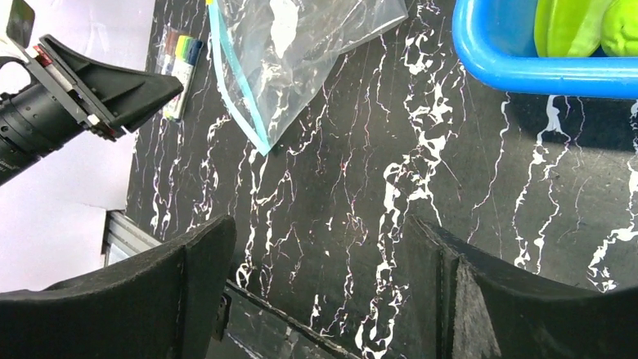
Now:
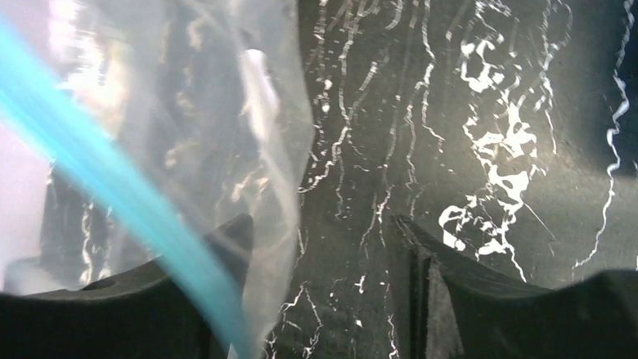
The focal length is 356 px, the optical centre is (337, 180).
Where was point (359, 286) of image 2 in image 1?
[328, 225]
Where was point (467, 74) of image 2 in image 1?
[408, 61]
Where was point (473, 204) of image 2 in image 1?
[407, 161]
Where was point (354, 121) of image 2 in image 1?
[331, 100]
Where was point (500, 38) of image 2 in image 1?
[432, 32]
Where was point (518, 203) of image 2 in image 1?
[437, 159]
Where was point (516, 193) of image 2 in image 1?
[436, 152]
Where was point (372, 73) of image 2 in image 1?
[345, 63]
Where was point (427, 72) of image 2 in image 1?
[381, 61]
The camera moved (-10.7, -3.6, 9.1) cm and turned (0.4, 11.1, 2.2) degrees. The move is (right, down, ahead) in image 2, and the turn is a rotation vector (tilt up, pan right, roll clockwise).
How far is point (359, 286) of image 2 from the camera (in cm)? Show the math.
Match in image 1: (328, 225)
Lens distortion: small
Corrected for the turn = (328, 225) rotated by (-0.4, -11.1, -2.2) degrees = (260, 230)
Disparity in x = 260 − 359 = -99 px
Pixels from centre = 260 − 337 = -77 px
Depth = (focal length × move right − pixels from centre × move ahead) / disparity = (356 × (-10.7) − (-77) × 9.1) / (-99) = (-3809.2 − (-700.7)) / (-99) = -3108.5 / (-99) = 31.4 cm
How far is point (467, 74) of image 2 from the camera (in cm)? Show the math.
Match in image 1: (408, 61)
Lens distortion: small
Corrected for the turn = (408, 61) rotated by (-0.4, -11.1, -2.2) degrees = (334, 65)
Disparity in x = 334 − 467 = -133 px
Pixels from centre = 334 − 337 = -3 px
Depth = (focal length × move right − pixels from centre × move ahead) / disparity = (356 × (-10.7) − (-3) × 9.1) / (-133) = (-3809.2 − (-27.3)) / (-133) = -3781.9 / (-133) = 28.4 cm
